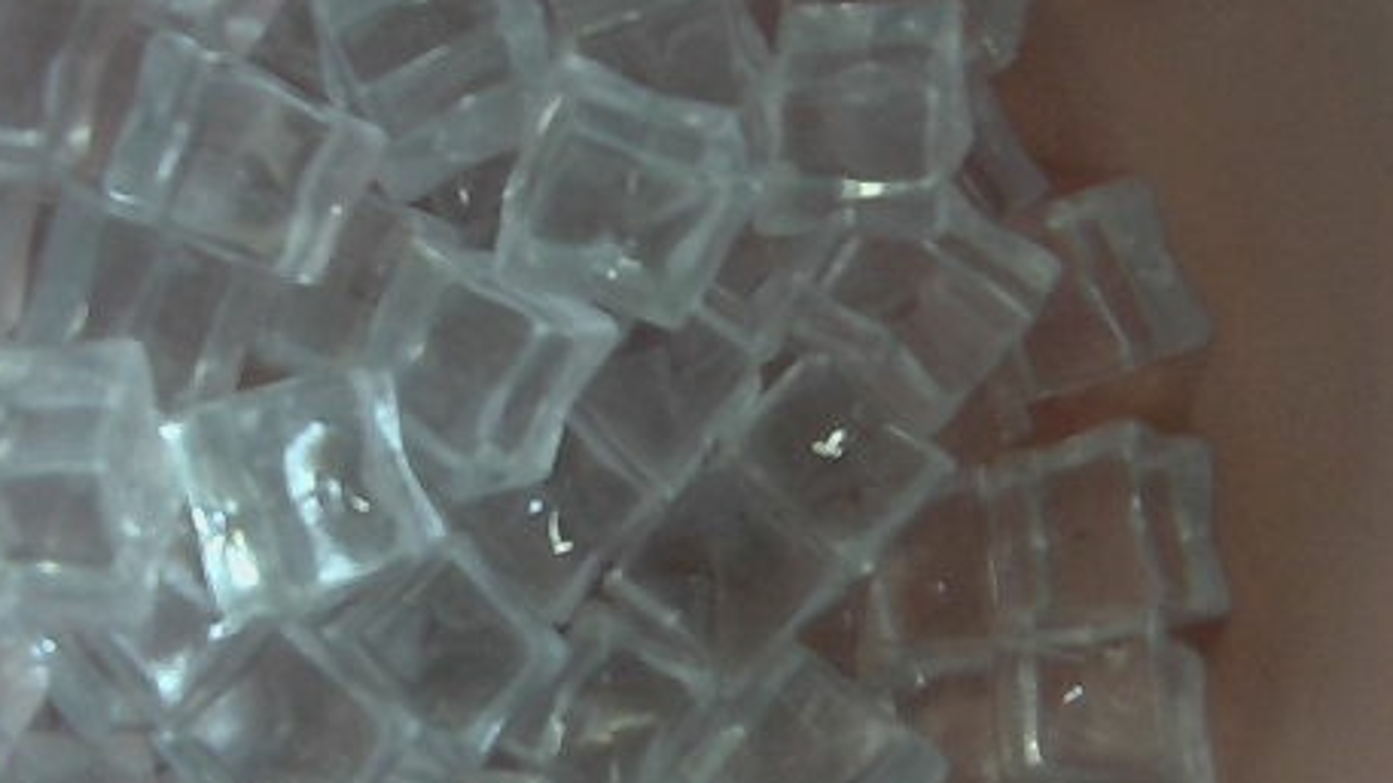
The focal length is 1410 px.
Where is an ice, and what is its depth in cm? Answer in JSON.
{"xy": [632, 193], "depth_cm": 17.0}
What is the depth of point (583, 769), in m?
0.176
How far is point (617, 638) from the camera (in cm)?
18.0
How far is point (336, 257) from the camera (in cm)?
16.6
